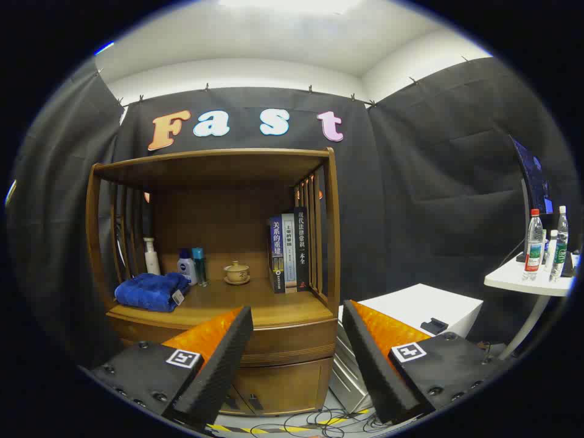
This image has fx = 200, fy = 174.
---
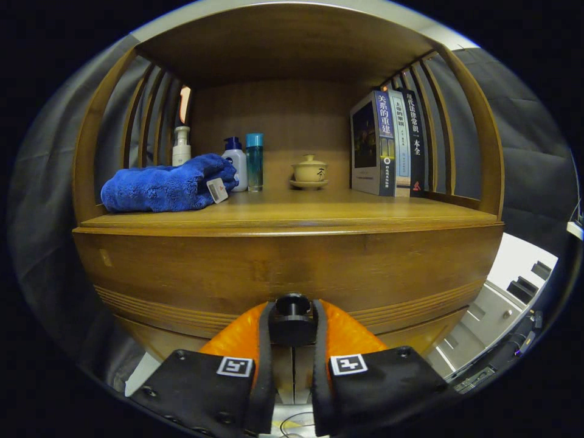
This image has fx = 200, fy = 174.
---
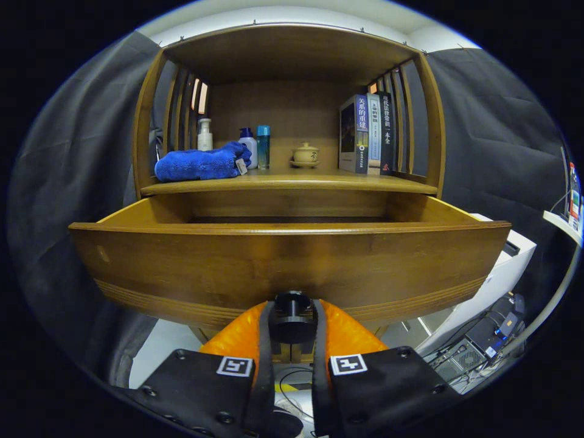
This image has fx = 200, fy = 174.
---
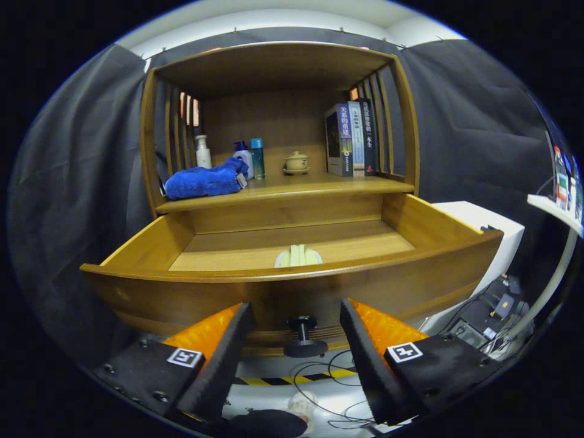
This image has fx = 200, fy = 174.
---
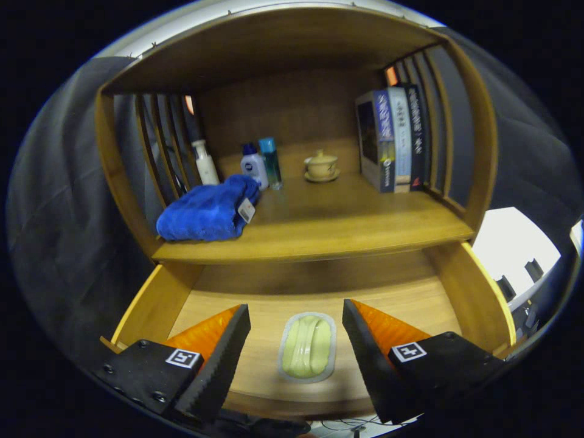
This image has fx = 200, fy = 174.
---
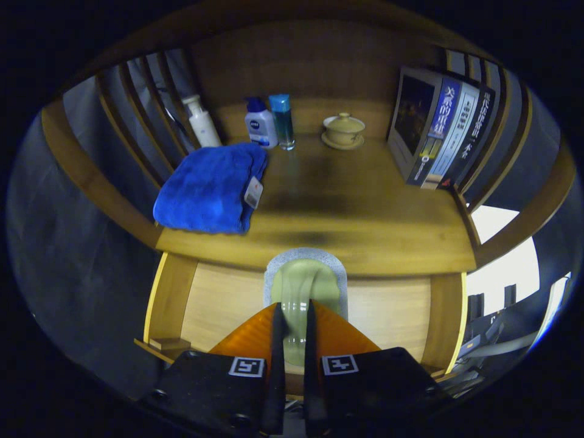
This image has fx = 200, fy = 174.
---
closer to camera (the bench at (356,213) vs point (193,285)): The bench at (356,213)
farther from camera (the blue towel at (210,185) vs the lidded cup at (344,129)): The lidded cup
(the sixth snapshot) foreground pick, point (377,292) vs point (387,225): Point (387,225)
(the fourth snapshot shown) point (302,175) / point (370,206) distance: 24.9 cm
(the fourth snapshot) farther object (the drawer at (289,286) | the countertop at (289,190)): The countertop
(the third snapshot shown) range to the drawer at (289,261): 15.4 cm
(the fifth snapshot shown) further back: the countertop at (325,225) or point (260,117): Point (260,117)
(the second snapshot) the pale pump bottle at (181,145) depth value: 38.2 cm
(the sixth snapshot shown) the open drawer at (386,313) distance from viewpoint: 30.4 cm
